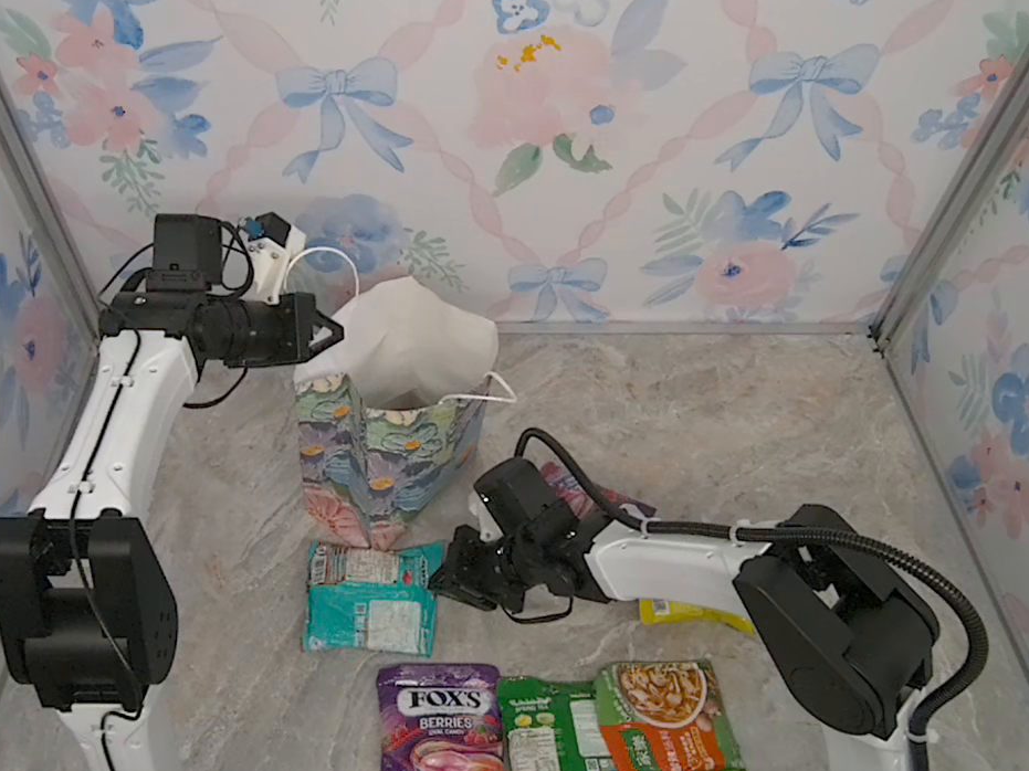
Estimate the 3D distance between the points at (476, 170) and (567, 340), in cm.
29.1
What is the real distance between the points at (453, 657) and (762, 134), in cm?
74.1
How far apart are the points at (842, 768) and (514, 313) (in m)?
0.79
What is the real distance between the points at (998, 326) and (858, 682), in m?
0.73
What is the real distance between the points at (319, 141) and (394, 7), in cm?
19.0
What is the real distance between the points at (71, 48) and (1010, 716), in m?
1.26
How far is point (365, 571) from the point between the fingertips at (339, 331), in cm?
27.5
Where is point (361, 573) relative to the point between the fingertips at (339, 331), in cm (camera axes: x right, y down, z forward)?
1.8, 27.0, 5.5
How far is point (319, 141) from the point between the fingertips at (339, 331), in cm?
29.8
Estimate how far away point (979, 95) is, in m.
0.99
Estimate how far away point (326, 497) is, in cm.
98.5
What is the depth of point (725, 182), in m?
1.08
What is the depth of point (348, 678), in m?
0.90
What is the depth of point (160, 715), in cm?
56.1
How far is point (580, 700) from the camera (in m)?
0.86
